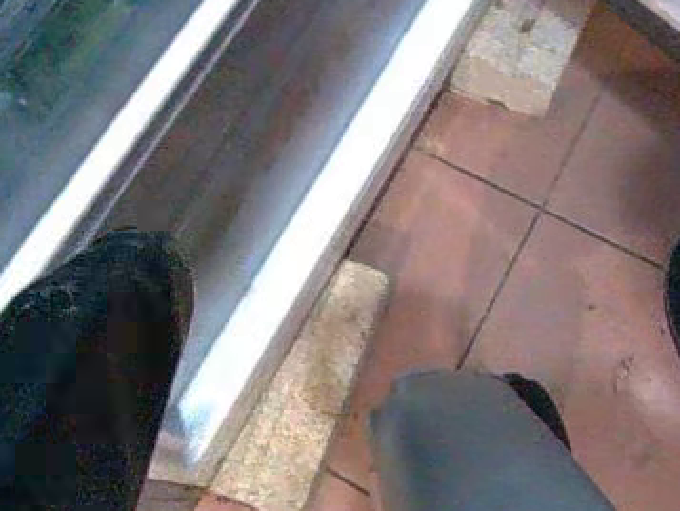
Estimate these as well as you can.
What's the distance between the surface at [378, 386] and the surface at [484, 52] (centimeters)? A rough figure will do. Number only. 31
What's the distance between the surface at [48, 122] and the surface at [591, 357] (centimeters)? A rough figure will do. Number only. 50
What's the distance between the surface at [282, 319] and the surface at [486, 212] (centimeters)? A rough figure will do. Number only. 24
